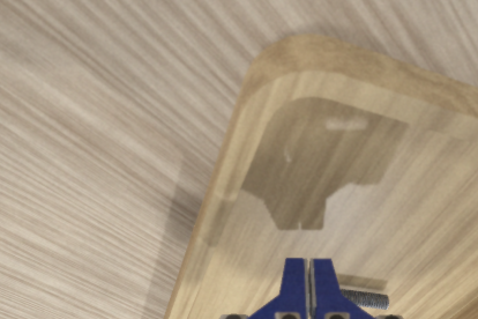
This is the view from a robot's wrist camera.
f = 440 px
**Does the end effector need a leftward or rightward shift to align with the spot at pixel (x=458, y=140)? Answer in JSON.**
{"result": "right"}

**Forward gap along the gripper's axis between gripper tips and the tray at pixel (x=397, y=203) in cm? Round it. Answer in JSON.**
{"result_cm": 1}

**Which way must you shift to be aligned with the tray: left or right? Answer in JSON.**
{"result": "right"}

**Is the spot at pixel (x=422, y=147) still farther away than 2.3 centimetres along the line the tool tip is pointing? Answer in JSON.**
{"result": false}

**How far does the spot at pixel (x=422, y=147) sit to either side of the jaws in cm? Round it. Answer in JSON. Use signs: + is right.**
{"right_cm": 3}

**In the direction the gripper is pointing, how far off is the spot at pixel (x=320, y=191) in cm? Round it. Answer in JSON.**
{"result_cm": 1}

